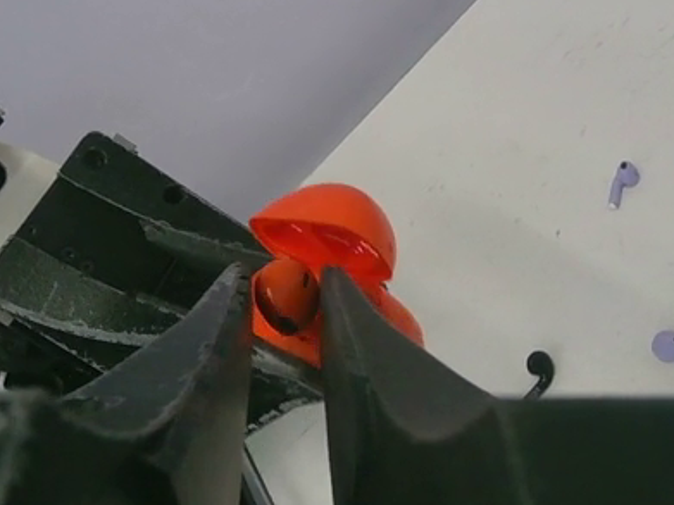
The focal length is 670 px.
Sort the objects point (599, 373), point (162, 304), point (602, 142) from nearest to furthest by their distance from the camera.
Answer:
point (162, 304) → point (599, 373) → point (602, 142)

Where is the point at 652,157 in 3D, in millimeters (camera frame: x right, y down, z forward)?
(208, -63, 452)

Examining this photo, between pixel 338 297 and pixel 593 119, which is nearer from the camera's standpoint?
pixel 338 297

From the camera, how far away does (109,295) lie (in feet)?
0.67

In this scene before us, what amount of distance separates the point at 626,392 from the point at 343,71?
49.3cm

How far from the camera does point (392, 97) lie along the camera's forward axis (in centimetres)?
68.4

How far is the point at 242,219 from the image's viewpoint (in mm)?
783

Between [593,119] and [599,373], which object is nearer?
[599,373]

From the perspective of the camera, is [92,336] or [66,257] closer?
[92,336]

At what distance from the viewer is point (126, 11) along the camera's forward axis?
0.62 meters

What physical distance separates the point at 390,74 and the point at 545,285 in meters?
0.41

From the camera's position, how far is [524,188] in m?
0.51

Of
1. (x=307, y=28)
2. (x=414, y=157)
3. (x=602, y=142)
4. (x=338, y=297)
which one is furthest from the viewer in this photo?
(x=307, y=28)

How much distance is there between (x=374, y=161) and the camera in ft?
2.09

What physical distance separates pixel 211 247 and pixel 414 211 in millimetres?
377

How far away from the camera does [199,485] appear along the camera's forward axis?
82 millimetres

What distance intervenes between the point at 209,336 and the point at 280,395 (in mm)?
96

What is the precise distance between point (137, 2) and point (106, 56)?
60 mm

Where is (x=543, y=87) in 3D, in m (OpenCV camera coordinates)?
(0.170, -0.137, 0.555)

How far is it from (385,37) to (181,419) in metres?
0.74

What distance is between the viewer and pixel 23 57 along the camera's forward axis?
60.2 cm

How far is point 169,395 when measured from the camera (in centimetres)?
7.9

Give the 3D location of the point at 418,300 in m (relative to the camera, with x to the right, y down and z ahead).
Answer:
(0.059, 0.035, 0.507)
